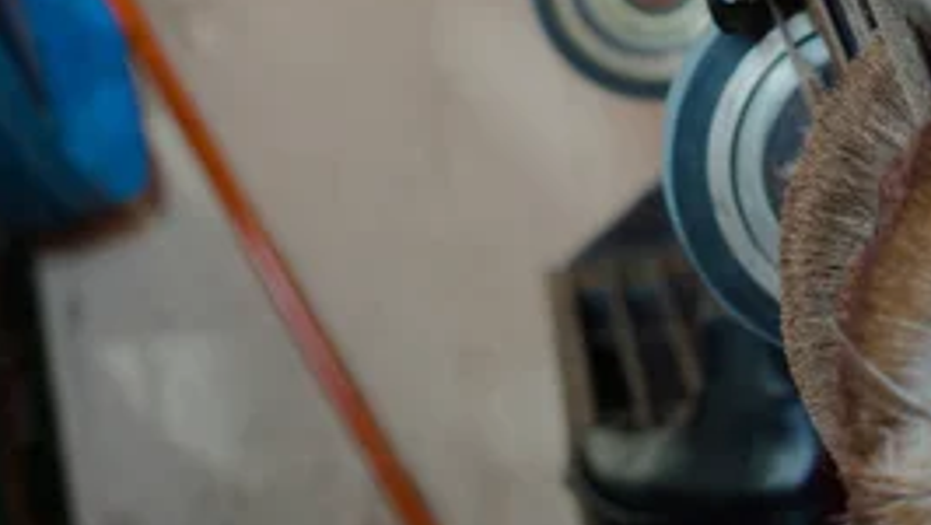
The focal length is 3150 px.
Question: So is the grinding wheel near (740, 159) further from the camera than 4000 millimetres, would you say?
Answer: no

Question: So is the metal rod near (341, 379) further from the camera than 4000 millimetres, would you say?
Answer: no

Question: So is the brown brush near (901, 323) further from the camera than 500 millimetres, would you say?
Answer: yes

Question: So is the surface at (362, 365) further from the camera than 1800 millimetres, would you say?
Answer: yes

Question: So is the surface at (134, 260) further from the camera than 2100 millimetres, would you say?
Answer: yes

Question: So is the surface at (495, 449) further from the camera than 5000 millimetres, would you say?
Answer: no

